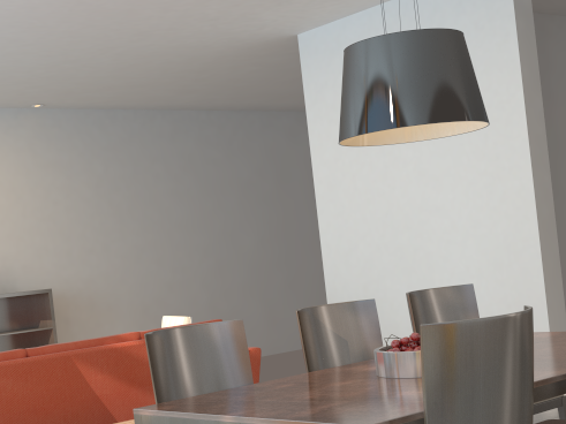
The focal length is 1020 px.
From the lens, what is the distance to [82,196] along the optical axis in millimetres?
11481

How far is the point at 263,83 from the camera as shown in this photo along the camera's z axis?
37.2ft

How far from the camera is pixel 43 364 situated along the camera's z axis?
5647 mm

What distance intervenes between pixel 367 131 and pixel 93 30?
487 cm

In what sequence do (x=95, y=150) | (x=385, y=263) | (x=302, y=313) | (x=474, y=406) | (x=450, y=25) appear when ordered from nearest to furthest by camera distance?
(x=474, y=406) < (x=302, y=313) < (x=450, y=25) < (x=385, y=263) < (x=95, y=150)

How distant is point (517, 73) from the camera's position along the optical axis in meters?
7.41

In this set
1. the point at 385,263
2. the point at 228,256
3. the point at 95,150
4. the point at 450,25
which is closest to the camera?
the point at 450,25

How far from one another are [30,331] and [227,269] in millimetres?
3217

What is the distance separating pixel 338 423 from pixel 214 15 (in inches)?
224

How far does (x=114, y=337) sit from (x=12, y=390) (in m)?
0.76

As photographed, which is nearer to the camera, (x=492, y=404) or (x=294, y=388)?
(x=492, y=404)

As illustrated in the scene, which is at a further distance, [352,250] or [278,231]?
[278,231]

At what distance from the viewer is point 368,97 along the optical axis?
3715mm

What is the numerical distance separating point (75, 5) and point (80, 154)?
173 inches

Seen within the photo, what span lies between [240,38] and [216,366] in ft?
17.6

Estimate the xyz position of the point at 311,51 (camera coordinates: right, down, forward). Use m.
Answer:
(0.25, -1.39, 8.98)

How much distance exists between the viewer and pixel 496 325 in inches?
111

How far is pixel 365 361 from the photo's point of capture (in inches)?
173

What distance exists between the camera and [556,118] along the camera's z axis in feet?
31.0

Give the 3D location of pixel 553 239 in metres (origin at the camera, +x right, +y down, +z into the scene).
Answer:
(1.95, 0.20, 7.45)

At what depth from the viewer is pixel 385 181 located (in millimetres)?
8408

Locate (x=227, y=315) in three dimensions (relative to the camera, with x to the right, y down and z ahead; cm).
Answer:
(-69, 128, 1264)

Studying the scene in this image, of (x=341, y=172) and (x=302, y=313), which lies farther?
(x=341, y=172)
